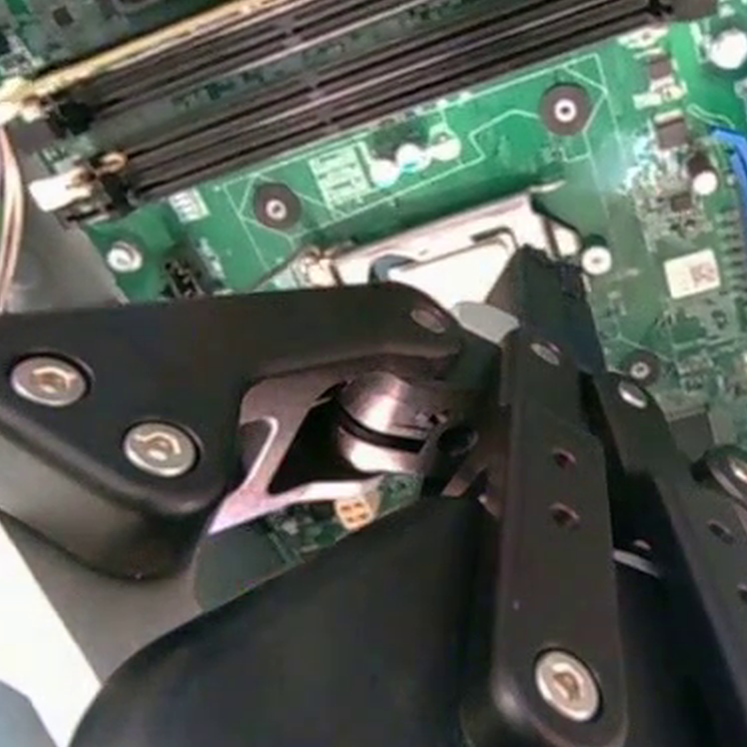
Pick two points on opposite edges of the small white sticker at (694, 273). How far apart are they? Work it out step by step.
True size ~ 1.3 cm
Opposite edges: (668, 280), (718, 267)
Size in the image = sqrt((718 - 668)**2 + (280 - 267)**2) = 52 px
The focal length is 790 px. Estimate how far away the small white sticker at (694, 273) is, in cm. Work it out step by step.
Distance = focal length * true size / size in the image = 790 * 1.3 / 52 = 19.8 cm
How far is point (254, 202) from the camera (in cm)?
19.8
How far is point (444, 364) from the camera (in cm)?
11.3
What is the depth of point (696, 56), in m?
0.179
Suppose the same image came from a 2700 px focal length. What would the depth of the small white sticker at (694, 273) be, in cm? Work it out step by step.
Distance = focal length * true size / size in the image = 2700 * 1.3 / 52 = 67.5 cm
